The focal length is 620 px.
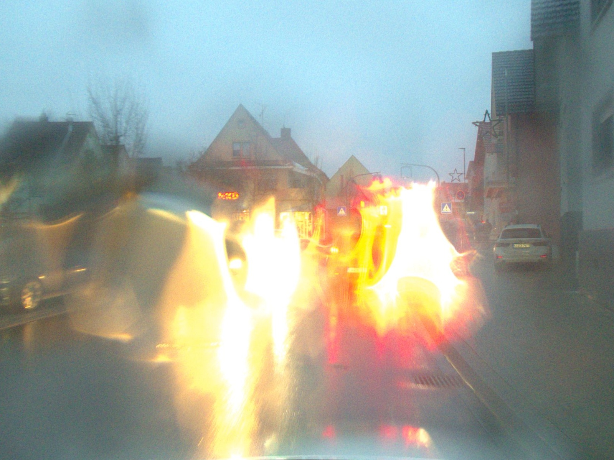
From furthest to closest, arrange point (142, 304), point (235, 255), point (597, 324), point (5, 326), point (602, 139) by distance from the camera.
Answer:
point (142, 304) → point (235, 255) → point (602, 139) → point (5, 326) → point (597, 324)

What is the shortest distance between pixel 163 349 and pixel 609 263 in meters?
7.54

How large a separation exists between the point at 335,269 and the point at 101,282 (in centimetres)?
569

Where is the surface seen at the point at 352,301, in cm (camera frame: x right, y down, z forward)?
(114, 173, 1569)

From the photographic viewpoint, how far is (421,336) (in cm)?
894

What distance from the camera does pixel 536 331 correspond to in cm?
870

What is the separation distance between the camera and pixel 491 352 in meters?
7.53

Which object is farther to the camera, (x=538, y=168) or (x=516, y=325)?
(x=538, y=168)

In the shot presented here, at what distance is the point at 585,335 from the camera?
8076 mm

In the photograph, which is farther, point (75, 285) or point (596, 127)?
point (75, 285)

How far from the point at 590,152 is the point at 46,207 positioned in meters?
49.0

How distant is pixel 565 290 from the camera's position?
543 inches

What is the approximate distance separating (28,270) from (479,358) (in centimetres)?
846

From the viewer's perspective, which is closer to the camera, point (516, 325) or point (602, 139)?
point (516, 325)

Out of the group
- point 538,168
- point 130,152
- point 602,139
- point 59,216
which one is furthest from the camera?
point 59,216

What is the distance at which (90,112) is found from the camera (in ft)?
55.0

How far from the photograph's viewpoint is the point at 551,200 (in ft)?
101

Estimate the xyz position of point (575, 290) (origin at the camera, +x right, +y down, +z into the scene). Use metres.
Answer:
(5.91, 1.27, 13.67)

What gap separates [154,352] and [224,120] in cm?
5496

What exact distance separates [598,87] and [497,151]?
32857mm

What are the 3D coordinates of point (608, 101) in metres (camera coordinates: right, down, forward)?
(5.27, -2.14, 10.84)

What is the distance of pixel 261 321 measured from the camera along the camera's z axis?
10.5 m

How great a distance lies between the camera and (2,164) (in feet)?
65.1
